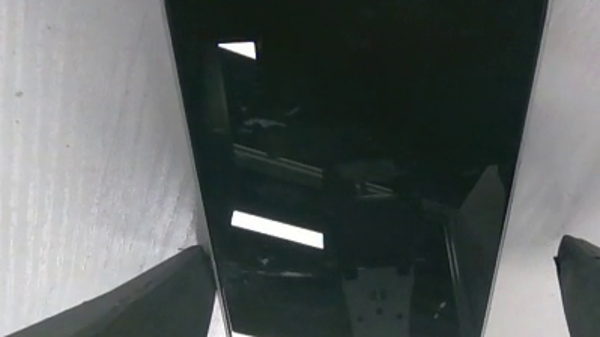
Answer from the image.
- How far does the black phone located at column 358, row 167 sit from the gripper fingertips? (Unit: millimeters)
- My estimate: 30 mm.
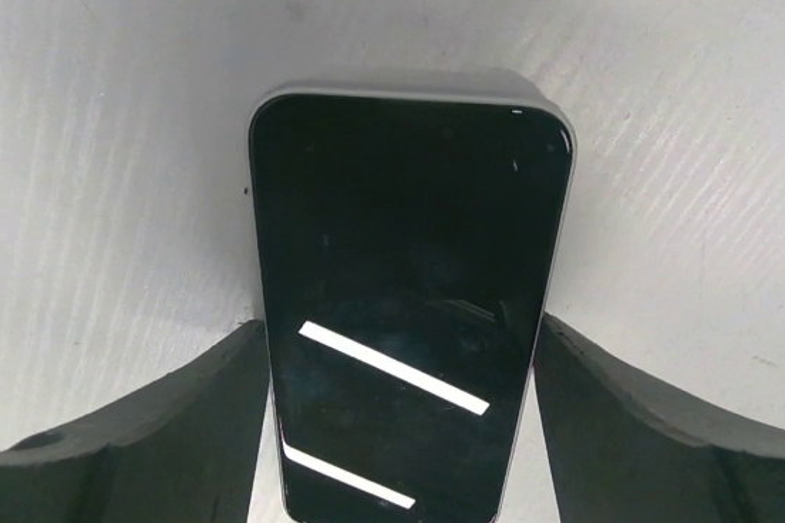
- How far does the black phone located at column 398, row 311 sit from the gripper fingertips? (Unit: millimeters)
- My estimate: 14 mm.
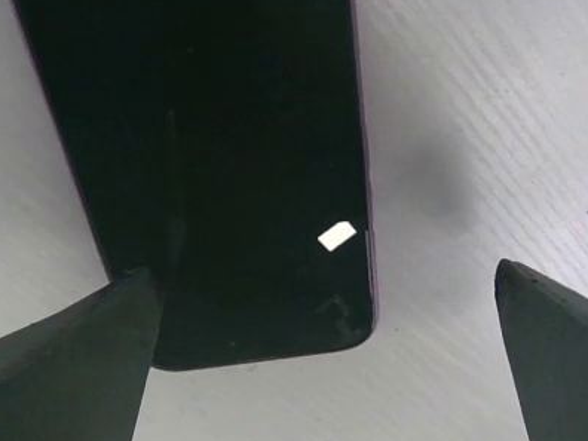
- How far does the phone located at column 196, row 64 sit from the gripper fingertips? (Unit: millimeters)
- My estimate: 60 mm.
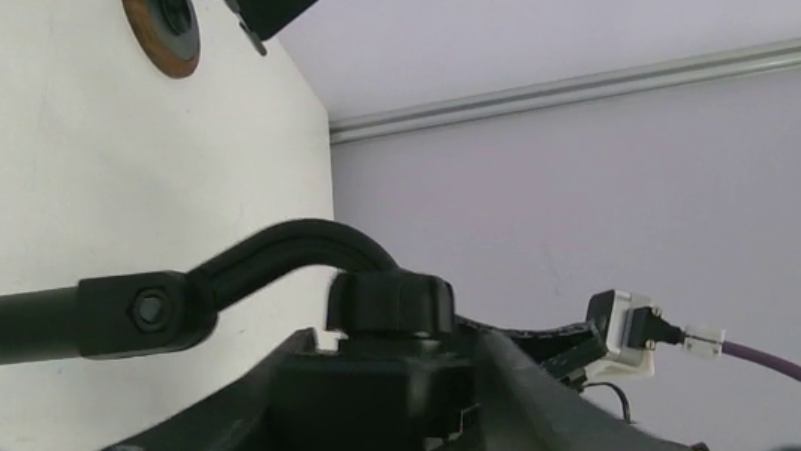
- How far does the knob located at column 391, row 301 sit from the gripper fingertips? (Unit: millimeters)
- My estimate: 40 mm.
